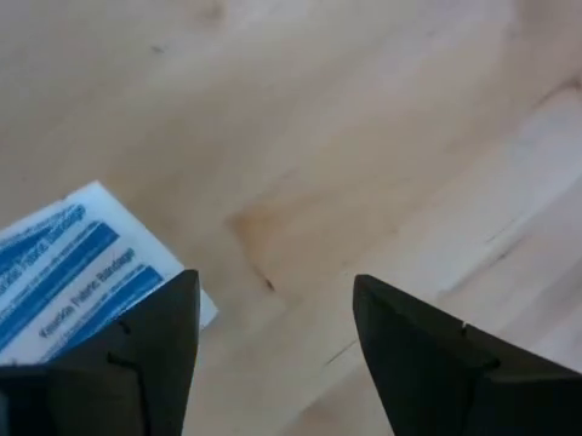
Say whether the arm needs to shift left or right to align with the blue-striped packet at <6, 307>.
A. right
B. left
B
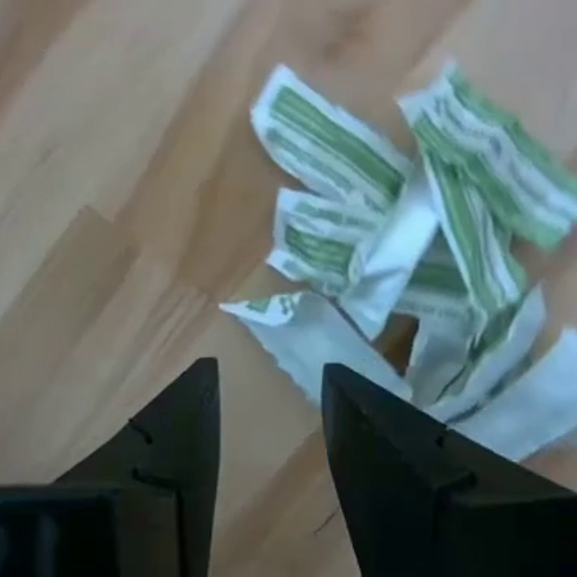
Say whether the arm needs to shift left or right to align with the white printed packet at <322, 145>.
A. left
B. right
B
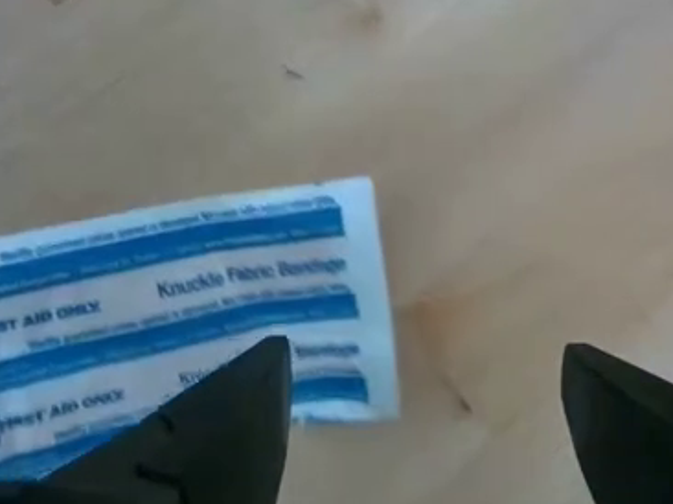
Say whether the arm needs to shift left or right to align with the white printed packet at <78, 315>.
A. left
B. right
A
